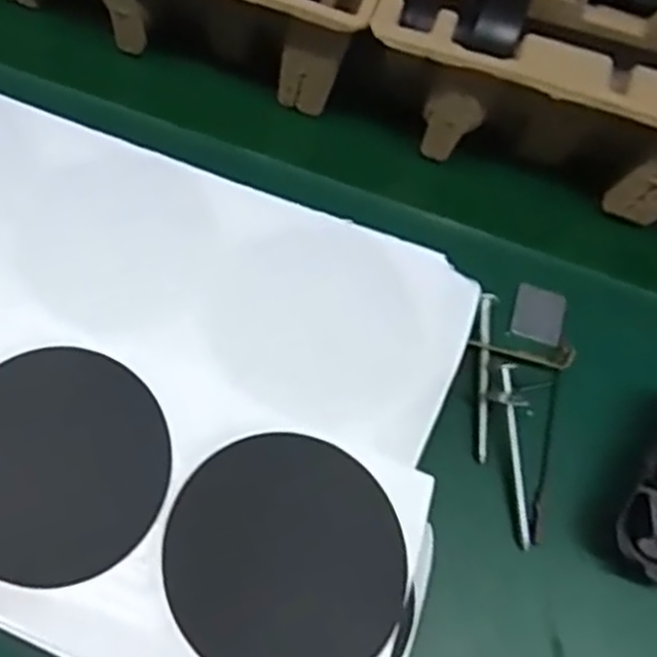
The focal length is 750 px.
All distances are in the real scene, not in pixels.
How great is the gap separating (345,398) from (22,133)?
0.207 m

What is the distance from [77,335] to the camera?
31.8 centimetres

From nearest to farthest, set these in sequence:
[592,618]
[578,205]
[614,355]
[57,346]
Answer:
[57,346] < [592,618] < [614,355] < [578,205]

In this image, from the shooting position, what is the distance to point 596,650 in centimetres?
43.2

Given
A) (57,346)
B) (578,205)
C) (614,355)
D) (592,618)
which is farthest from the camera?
(578,205)

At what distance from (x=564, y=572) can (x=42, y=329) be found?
307 millimetres

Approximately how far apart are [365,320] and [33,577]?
17.9 centimetres

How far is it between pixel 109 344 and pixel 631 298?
0.336 metres

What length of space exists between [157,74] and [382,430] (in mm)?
340

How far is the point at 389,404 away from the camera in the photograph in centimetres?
33.8

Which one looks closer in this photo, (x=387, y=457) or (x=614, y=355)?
(x=387, y=457)

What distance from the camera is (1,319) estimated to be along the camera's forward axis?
31.4 centimetres

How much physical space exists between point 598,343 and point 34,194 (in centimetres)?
34.6

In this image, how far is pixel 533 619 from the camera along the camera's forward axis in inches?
17.00

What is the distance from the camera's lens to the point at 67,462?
0.981 ft

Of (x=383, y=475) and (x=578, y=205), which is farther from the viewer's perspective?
(x=578, y=205)

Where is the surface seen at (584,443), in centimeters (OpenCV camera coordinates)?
(14.5, 6.5, 47.4)

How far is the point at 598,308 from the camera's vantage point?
1.636 feet

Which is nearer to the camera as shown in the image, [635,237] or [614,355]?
[614,355]

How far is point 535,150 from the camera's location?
1.751ft

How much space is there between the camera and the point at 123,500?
0.299 metres

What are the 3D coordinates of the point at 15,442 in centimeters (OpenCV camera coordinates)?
(-13.0, 4.7, 29.6)

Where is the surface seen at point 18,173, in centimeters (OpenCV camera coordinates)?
(-15.3, -7.6, 34.4)
